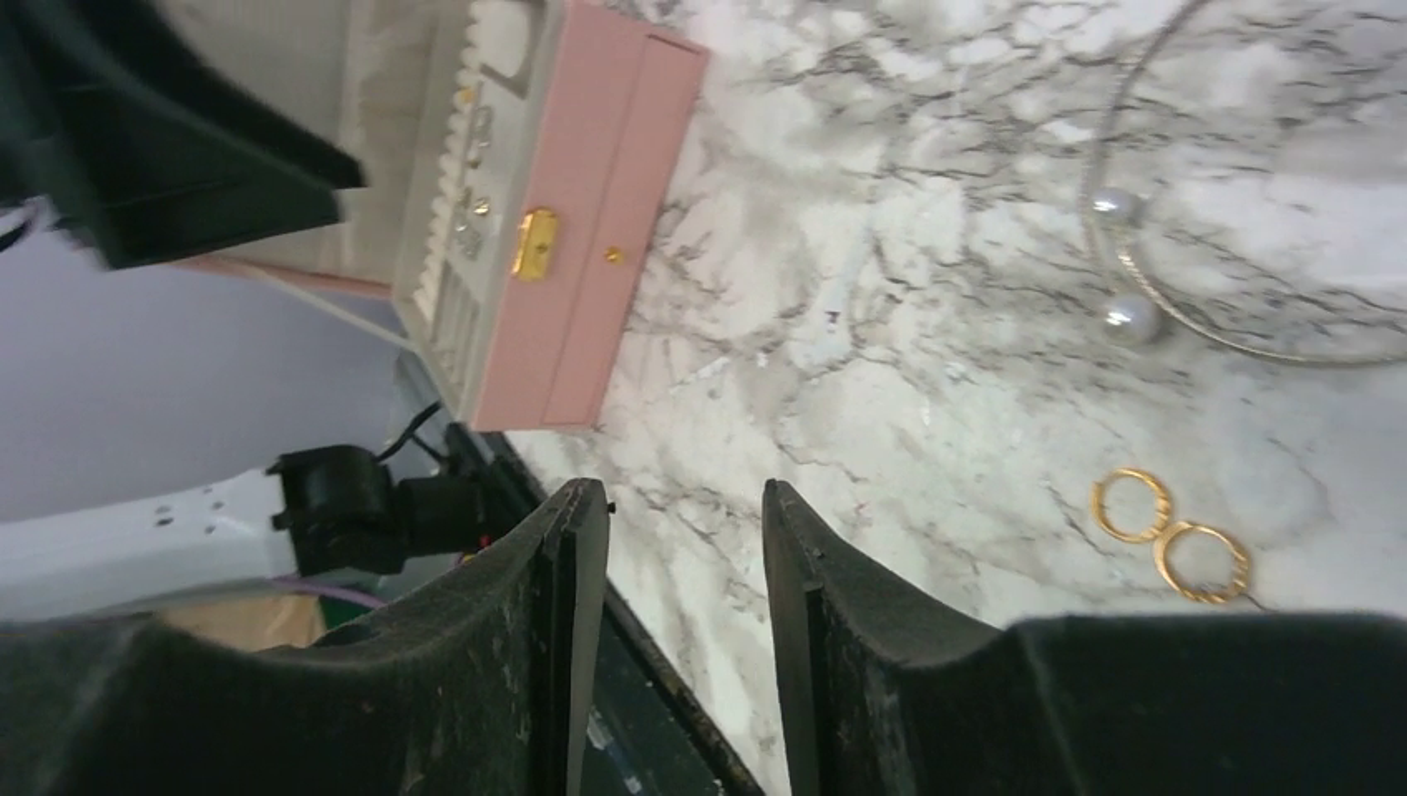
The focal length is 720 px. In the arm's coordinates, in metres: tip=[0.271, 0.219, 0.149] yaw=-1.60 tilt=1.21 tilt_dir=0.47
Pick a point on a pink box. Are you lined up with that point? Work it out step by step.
Pink box: at (566, 218)
Going straight down, the gripper lands at: (1021, 481)
Gap right in the image ≈ -0.202 m
Gap up in the image ≈ 0.133 m
Image right, in the arm's axes = (cos(yaw), sin(yaw)) = (cos(-1.60), sin(-1.60)) = (-0.029, -1.000)
Image up, in the arm's axes = (-sin(yaw), cos(yaw)) = (1.000, -0.029)
Move = gap right × image right + gap up × image up = -0.202 × (-0.029, -1.000) + 0.133 × (1.000, -0.029) = (0.139, 0.198) m
New position = tip + move = (0.271, 0.219) + (0.139, 0.198) = (0.410, 0.417) m
Distance to move = √(0.139² + 0.198²) = 0.242 m
Lined up (within 0.02 m)? 0.242 ≥ 0.02, so no
